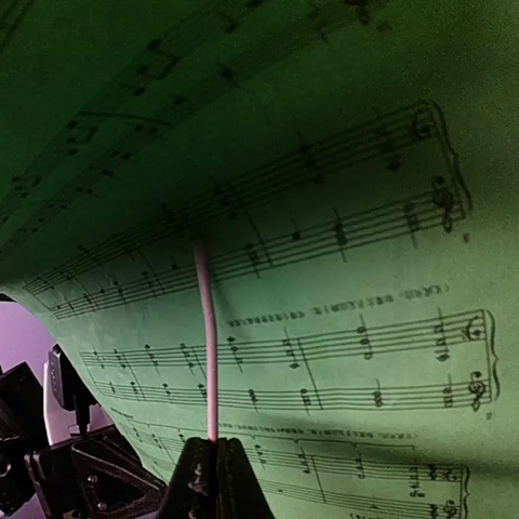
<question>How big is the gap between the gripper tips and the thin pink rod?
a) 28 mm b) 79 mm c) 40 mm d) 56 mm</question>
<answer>d</answer>
